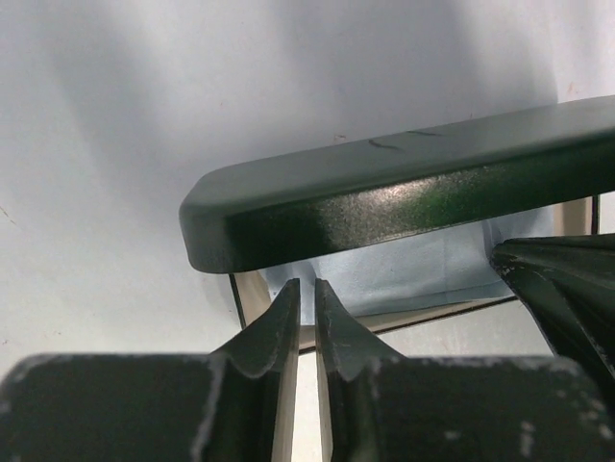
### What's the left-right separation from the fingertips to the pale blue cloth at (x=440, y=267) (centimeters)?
right by 6.3 cm

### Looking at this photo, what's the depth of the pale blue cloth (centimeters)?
about 17.5 cm

